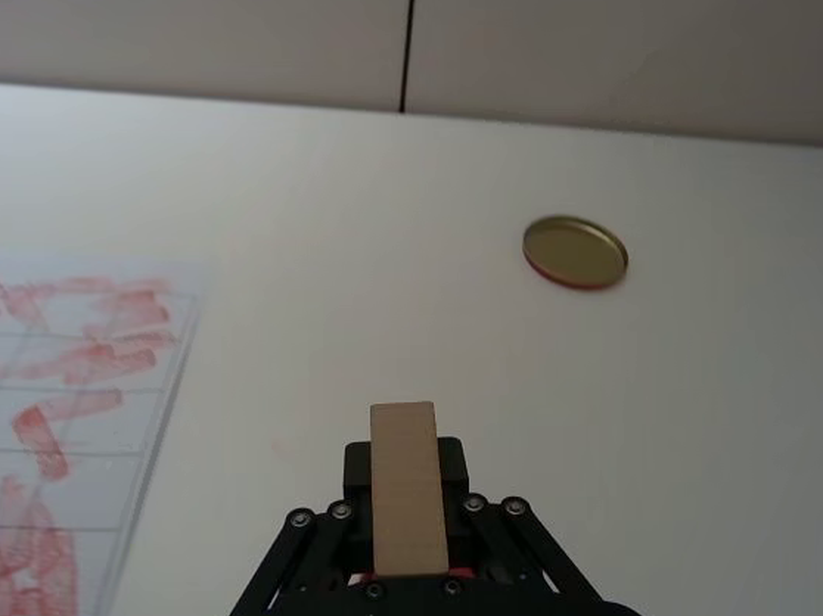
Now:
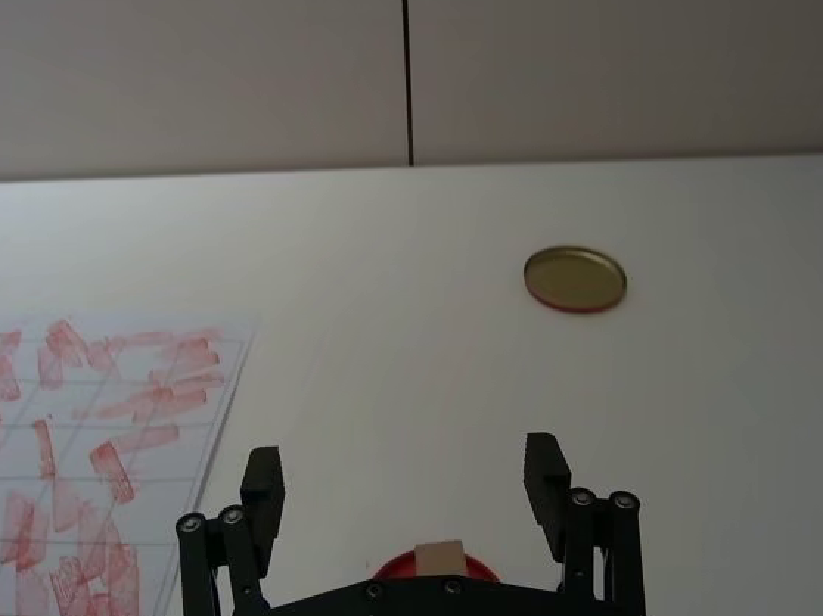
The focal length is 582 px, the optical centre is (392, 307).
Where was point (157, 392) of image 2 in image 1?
[94, 350]
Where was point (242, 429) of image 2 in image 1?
[193, 398]
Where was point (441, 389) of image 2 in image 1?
[418, 362]
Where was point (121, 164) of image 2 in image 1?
[48, 74]
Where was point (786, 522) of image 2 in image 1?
[762, 516]
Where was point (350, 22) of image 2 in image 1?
out of view
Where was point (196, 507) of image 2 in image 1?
[143, 487]
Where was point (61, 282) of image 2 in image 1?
out of view
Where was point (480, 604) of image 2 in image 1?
on the gripper
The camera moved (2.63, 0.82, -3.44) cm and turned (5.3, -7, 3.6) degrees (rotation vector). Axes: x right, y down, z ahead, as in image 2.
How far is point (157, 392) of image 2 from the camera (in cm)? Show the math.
In image 1: (94, 350)
Lens distortion: small
With the camera's turn undone = (94, 350) rotated by (-5.3, 7, -3.6) degrees = (181, 417)
Shift in y = 417 - 392 = 25 px
Pixels from centre = 417 - 307 = 110 px
Depth = (focal length · move down - pixels from centre · move ahead) / shift = (582 · 0.82 - 110 · (-3.44)) / 25 = (477.24 - (-378.4)) / 25 = 855.64 / 25 = 34.2 cm
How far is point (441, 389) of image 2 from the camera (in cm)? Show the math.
In image 1: (418, 362)
Lens distortion: small
With the camera's turn undone = (418, 362) rotated by (-5.3, 7, -3.6) degrees = (496, 414)
Shift in x = 496 - 441 = 55 px
Pixels from centre = 496 - 392 = 104 px
Depth = (focal length · move right - pixels from centre · move ahead) / shift = (582 · 2.63 - 104 · (-3.44)) / 55 = (1530.66 - (-357.76)) / 55 = 1888.42 / 55 = 34.3 cm
